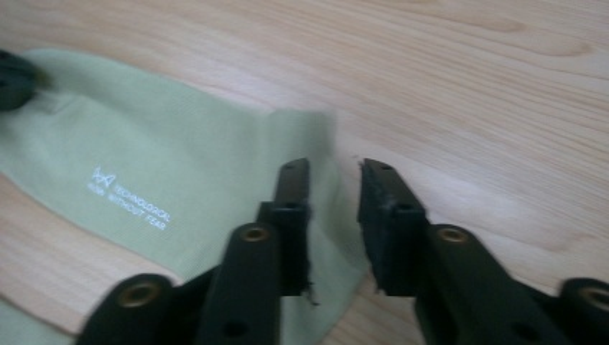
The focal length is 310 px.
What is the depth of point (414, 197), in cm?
7.9
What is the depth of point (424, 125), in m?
0.148
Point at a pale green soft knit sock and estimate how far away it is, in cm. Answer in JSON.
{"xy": [147, 158], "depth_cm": 13.5}
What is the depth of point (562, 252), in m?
0.129
